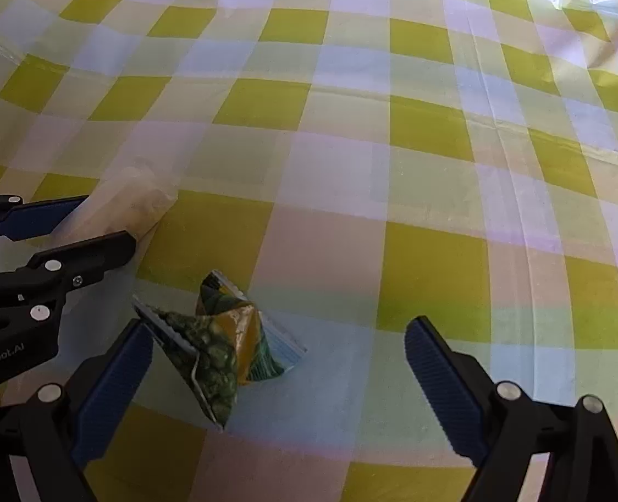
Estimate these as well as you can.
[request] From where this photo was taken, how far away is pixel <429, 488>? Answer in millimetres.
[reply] 106mm
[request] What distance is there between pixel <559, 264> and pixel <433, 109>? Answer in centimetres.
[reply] 13.3cm
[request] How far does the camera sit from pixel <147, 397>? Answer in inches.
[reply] 4.8in
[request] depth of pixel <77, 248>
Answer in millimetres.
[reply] 117mm
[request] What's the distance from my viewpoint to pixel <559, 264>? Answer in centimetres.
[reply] 15.5cm
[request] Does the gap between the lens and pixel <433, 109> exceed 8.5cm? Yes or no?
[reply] Yes
